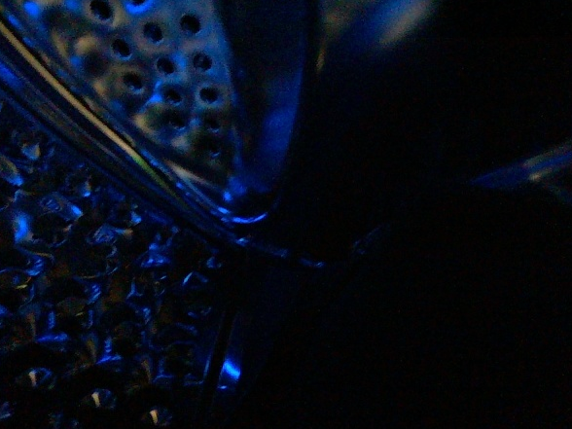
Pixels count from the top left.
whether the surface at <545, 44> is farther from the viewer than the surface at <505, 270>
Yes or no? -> yes
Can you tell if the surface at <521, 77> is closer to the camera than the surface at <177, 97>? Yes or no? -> yes
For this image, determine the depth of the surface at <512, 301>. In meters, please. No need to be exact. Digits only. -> 0.06
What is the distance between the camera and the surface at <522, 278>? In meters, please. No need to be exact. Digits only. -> 0.06
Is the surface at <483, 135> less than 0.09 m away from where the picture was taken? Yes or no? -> no
